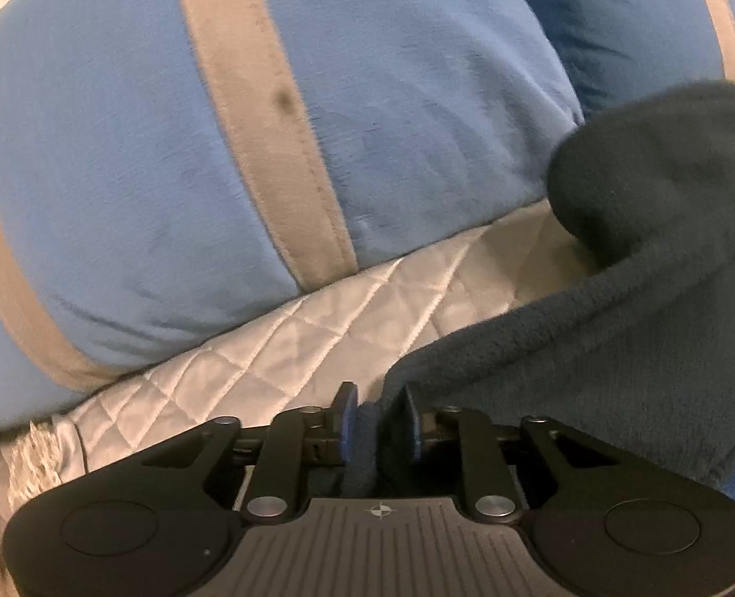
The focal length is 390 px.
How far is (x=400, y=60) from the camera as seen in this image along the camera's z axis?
170 millimetres

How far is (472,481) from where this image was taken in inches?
2.58

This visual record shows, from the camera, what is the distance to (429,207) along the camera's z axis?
208mm

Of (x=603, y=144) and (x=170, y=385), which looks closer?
(x=603, y=144)

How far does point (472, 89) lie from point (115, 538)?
22.5cm

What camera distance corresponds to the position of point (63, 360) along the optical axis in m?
0.201

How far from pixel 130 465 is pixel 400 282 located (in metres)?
0.180

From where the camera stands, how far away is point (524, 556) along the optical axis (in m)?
0.045

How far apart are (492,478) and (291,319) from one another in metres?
0.180

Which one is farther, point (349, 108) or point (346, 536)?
point (349, 108)

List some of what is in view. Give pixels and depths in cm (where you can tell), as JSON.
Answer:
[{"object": "white quilted cover", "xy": [306, 343], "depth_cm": 21.9}, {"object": "dark grey fleece garment", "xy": [643, 348]}]

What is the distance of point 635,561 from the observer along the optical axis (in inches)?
1.46

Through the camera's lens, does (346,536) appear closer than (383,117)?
Yes

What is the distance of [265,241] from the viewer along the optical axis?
0.192 metres

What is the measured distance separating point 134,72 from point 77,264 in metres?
0.103

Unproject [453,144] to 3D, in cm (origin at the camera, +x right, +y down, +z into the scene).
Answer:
(4.5, -8.3, 19.3)

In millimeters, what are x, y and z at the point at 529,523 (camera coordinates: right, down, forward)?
(27, 37, 53)

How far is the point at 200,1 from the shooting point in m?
0.140
